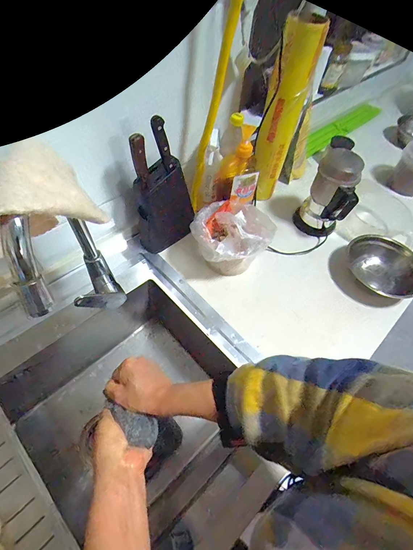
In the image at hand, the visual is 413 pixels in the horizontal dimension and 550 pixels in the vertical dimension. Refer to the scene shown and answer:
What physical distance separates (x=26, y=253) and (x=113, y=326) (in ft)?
1.70

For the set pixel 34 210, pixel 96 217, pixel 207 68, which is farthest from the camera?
pixel 207 68

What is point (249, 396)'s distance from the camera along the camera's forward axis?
33.8 cm

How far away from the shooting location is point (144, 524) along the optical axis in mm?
316

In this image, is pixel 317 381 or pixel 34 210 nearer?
pixel 34 210

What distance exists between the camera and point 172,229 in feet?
2.17

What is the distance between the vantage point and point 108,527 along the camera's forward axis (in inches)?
11.74

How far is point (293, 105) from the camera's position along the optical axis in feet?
2.11

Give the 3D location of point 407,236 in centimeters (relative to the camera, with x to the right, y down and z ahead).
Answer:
(57.3, -10.9, 81.9)

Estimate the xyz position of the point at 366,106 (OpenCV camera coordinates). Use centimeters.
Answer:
(67.0, -70.7, 120.0)

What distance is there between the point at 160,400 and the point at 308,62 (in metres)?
0.67

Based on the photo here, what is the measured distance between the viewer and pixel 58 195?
0.30 m

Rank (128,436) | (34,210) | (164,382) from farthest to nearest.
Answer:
1. (164,382)
2. (128,436)
3. (34,210)

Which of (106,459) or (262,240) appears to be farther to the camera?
(262,240)

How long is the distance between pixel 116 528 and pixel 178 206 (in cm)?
54.0

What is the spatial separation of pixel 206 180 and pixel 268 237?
0.22m

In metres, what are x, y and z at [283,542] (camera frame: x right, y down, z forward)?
(0.065, 0.228, 0.244)

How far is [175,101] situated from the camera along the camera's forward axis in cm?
60.2

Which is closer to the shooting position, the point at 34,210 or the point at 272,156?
the point at 34,210

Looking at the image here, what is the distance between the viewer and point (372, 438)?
22.4 centimetres

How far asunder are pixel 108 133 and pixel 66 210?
343 mm

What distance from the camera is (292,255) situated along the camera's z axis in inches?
30.08

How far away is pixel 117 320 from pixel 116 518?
508mm
